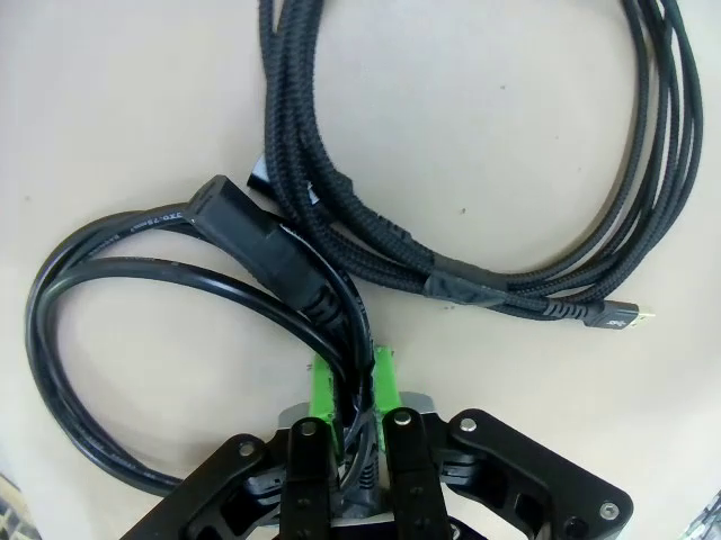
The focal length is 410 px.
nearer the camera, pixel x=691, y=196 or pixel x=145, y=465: pixel x=691, y=196
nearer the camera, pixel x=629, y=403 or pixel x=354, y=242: pixel x=354, y=242
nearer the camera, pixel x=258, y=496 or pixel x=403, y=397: pixel x=258, y=496
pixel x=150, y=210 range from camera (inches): 5
